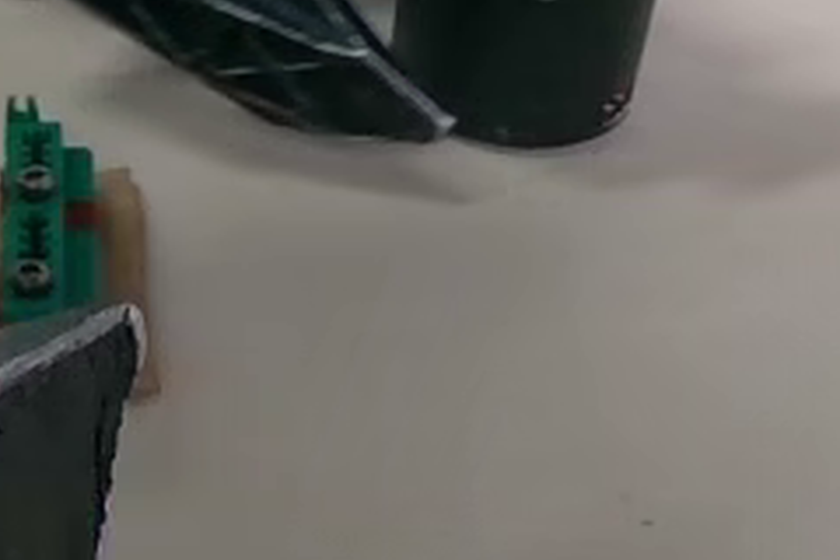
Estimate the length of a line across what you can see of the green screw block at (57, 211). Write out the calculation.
Physical size: about 1.3 cm
Endpoints: (5, 211), (99, 211)
Apparent size = 99 - 5 = 94 px
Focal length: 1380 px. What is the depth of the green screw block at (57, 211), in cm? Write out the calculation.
Depth = focal length * physical size / apparent size = 1380 * 1.3 / 94 = 19.1 cm
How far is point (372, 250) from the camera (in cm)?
22.3
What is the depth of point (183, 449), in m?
0.186
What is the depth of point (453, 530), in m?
0.180
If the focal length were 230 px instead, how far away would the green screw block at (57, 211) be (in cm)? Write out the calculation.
Depth = focal length * physical size / apparent size = 230 * 1.3 / 94 = 3.2 cm
